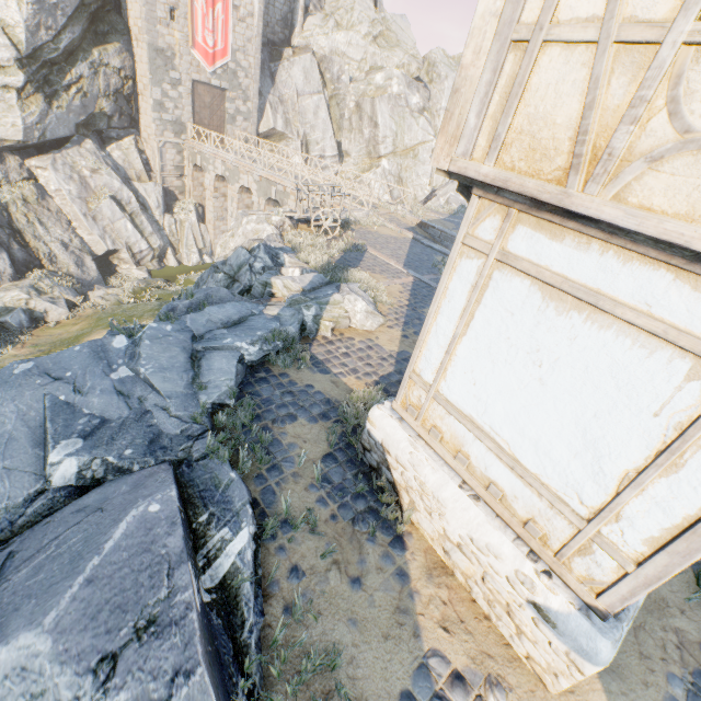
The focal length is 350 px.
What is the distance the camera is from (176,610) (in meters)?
2.50

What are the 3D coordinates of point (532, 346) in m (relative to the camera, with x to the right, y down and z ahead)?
(1.70, -0.04, 3.27)

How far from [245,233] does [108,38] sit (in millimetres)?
22523

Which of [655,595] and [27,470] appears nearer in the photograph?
[27,470]

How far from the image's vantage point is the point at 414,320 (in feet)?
32.1

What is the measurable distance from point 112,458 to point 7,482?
98cm

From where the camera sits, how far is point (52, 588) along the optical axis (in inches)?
88.3

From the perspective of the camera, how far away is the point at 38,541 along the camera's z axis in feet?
9.92

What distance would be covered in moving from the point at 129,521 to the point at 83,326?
67.2 feet

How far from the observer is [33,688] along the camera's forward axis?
71.6 inches

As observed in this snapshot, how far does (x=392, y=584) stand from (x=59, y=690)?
308cm

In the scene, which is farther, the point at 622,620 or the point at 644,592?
the point at 622,620

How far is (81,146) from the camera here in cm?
2294

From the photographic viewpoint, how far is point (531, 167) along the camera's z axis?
2.82 meters

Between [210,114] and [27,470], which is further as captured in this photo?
[210,114]

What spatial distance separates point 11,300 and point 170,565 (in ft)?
73.9

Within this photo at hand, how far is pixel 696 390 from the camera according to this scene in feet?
7.95

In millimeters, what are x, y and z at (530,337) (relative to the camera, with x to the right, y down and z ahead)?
(1682, -118, 3271)

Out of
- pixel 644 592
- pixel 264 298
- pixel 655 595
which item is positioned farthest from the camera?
pixel 264 298

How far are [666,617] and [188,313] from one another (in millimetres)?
8835

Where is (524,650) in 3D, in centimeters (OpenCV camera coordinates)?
(179, 310, 362)

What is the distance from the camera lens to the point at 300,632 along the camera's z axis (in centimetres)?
345

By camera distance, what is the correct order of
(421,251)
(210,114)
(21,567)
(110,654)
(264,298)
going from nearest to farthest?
1. (110,654)
2. (21,567)
3. (264,298)
4. (421,251)
5. (210,114)
